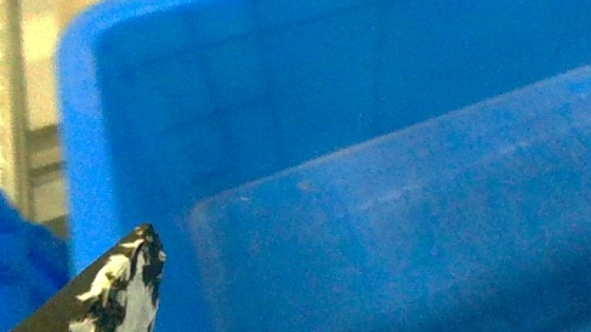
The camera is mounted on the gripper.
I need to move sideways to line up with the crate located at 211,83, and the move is 7.9 centimeters to the left.
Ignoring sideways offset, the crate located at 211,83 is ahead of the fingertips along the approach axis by 17.6 centimeters.
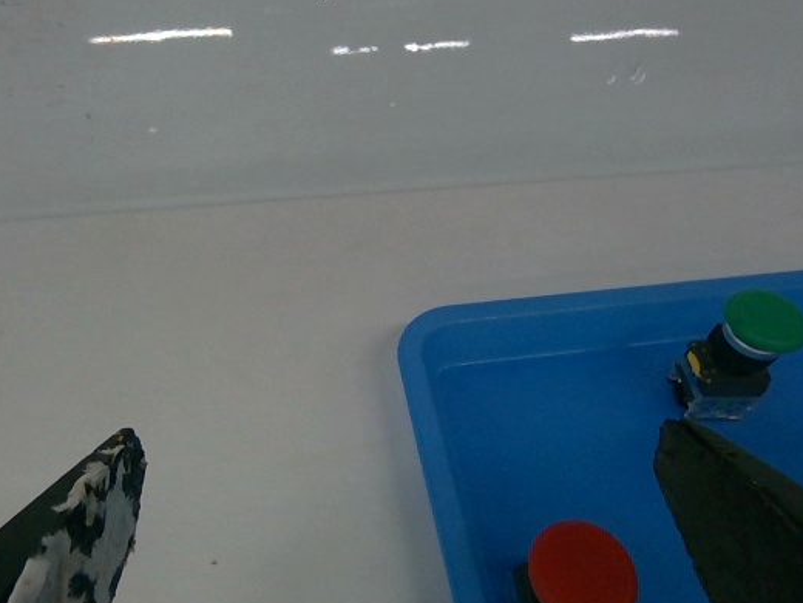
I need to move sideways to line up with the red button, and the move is 7.3 centimeters to the right.
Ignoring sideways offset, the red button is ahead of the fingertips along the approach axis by 7.2 centimeters.
